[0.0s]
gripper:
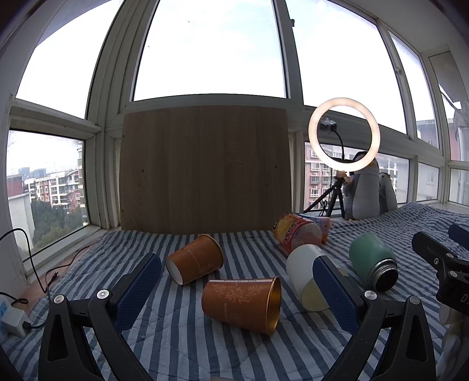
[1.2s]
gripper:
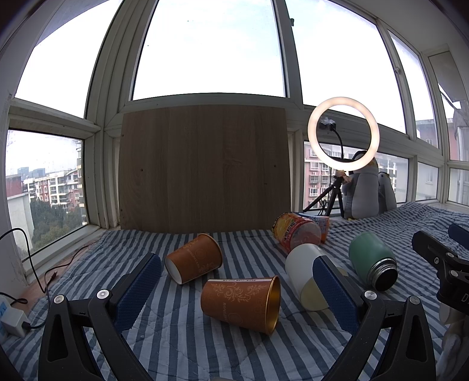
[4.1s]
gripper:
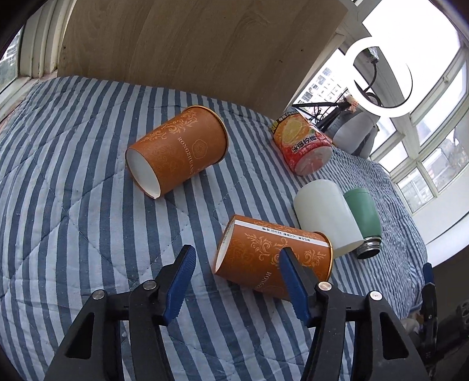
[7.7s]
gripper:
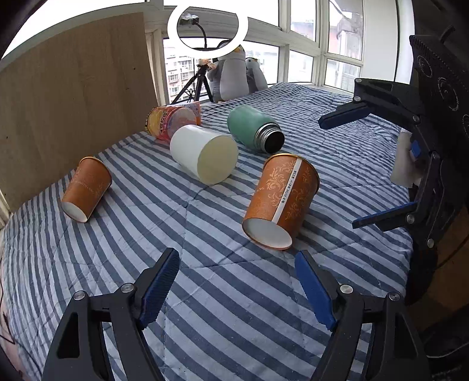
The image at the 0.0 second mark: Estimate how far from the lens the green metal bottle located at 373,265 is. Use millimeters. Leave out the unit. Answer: 204
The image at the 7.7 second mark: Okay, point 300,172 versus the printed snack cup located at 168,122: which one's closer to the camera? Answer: point 300,172
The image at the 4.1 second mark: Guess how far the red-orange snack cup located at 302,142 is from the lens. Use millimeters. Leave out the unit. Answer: 264
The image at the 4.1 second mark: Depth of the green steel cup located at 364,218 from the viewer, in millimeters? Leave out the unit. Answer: 249
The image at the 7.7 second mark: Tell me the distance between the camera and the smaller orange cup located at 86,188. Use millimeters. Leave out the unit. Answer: 196
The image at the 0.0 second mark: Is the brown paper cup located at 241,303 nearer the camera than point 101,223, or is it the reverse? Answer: brown paper cup located at 241,303
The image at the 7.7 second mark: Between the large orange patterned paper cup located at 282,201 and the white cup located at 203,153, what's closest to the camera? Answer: large orange patterned paper cup
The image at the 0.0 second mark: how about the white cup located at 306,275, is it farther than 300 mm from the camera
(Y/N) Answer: N.
